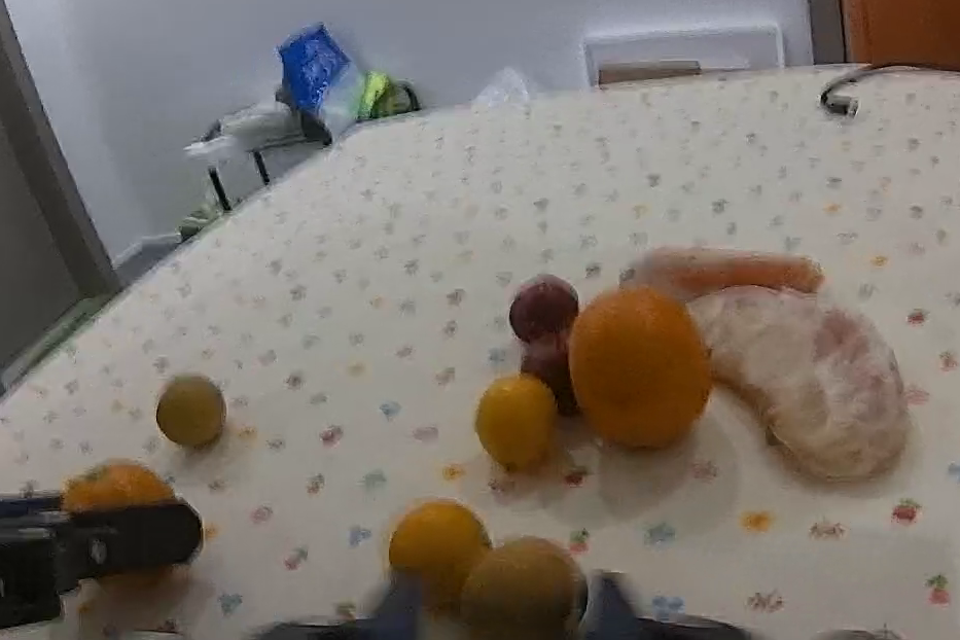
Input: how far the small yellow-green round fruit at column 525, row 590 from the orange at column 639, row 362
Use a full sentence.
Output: distance from the small yellow-green round fruit at column 525, row 590 to the orange at column 639, row 362 is roughly 0.071 metres
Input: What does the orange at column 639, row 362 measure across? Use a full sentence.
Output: A grasp on the orange at column 639, row 362 requires a jaw opening of about 0.037 metres.
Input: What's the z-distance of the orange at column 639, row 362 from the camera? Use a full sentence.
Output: From the lens, the orange at column 639, row 362 is about 0.201 metres away.
